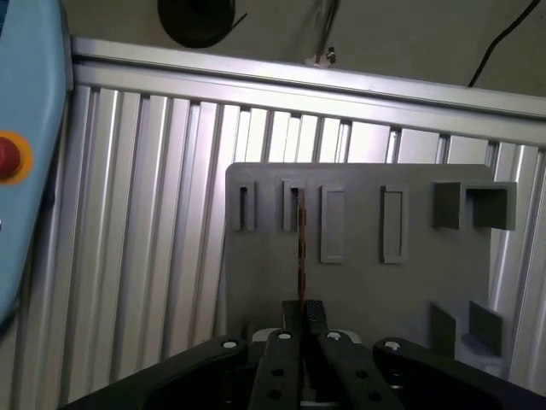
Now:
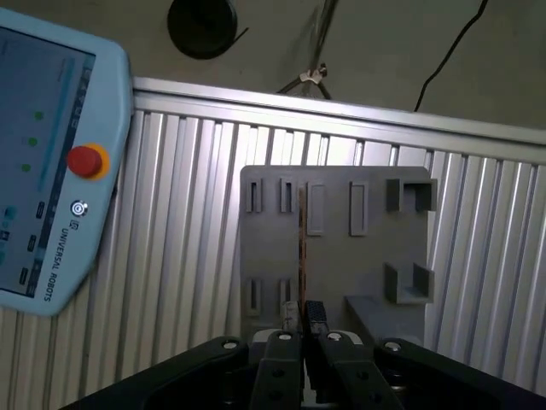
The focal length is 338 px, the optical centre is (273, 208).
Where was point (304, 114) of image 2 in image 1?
[316, 91]
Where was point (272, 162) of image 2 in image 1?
[271, 157]
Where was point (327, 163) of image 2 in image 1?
[348, 159]
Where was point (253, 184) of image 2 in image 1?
[243, 189]
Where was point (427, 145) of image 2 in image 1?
[492, 135]
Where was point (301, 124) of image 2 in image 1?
[312, 105]
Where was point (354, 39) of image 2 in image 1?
[364, 26]
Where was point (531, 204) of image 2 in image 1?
out of view
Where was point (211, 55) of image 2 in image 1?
[206, 44]
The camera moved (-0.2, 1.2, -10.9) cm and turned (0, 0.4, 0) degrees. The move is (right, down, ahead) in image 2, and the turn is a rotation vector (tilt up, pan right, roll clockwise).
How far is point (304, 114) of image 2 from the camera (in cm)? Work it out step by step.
Same point in image 1: (316, 91)
Lens distortion: small
With the camera's turn undone = (316, 91) rotated by (0, -0.4, 0) degrees = (314, 91)
Parallax in y = 91 - 114 = -23 px
Pixels from centre = 91 - 208 = -117 px
Depth = (focal length * move down - pixels from centre * move ahead) / parallax = (338 * 1.2 - (-117) * (-10.9)) / (-23) = (405.6 - 1275.3) / (-23) = -869.7 / (-23) = 37.8 cm
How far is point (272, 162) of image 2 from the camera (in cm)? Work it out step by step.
Same point in image 1: (271, 157)
Lens distortion: small
With the camera's turn undone = (271, 157) rotated by (0, -0.4, 0) degrees = (269, 157)
Parallax in y = 157 - 162 = -5 px, too small to triangulate
Depth ≈ 37.2 cm
